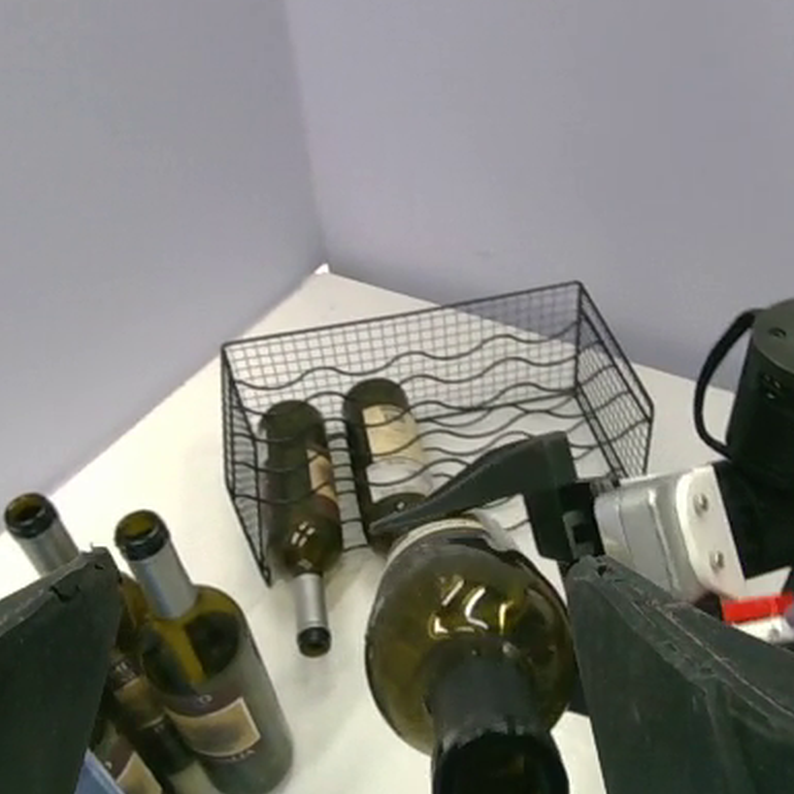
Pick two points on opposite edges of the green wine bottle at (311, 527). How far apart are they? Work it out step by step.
Actual span ≈ 6.8 cm
Edge pixels: (266, 530), (340, 526)
Span in the image = √((340 − 266)² + (530 − 526)²) = 74 px
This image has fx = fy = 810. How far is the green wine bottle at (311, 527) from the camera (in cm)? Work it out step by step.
Depth = focal length × actual span / span in the image = 810 × 6.8 / 74 = 74.4 cm
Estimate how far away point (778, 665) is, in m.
0.09
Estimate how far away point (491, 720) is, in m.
0.18
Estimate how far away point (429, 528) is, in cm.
33.3
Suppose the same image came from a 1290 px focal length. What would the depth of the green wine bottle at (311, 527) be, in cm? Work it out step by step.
Depth = focal length × actual span / span in the image = 1290 × 6.8 / 74 = 118.5 cm
